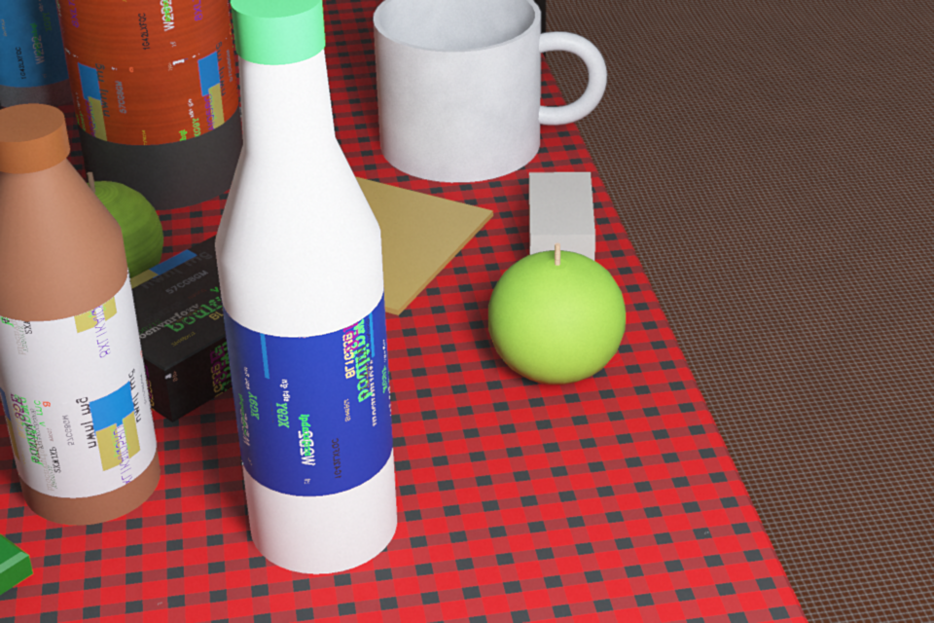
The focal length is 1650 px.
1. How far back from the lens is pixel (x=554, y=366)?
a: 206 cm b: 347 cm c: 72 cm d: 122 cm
c: 72 cm
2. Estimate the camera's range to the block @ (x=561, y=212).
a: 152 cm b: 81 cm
b: 81 cm
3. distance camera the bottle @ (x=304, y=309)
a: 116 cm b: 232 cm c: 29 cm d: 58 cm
d: 58 cm
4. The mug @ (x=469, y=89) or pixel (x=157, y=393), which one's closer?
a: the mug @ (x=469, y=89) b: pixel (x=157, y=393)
b: pixel (x=157, y=393)
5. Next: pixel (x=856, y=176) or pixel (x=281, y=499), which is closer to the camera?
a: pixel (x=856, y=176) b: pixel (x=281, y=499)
b: pixel (x=281, y=499)
